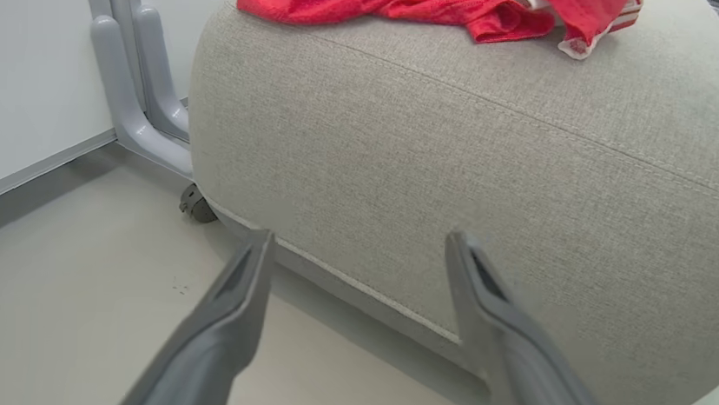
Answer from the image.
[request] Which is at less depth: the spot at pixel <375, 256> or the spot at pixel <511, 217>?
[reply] The spot at pixel <511, 217>
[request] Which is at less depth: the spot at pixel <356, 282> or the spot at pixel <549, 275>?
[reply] The spot at pixel <549, 275>
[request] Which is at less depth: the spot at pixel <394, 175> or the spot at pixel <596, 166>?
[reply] The spot at pixel <596, 166>
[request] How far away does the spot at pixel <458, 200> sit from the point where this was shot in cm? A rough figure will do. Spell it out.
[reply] Thirty-two centimetres
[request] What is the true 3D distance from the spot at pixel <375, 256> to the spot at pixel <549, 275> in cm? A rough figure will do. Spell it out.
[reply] Fifteen centimetres
